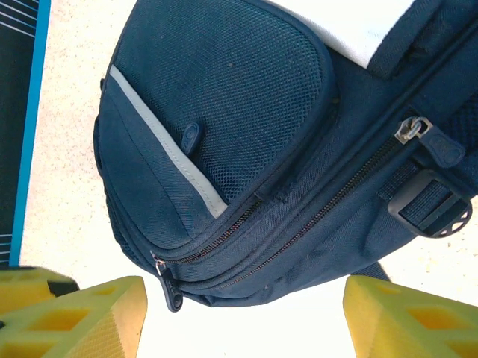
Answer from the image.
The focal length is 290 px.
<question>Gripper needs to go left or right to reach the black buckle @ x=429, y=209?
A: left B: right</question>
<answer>B</answer>
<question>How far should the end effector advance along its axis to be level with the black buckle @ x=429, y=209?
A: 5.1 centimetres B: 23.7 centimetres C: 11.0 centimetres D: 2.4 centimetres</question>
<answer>A</answer>
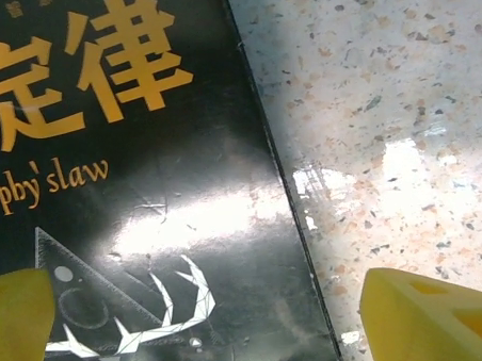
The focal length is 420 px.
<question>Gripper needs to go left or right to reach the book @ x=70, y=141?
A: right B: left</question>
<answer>B</answer>
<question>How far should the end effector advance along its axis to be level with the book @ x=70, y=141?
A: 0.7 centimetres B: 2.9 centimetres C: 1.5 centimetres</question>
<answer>B</answer>
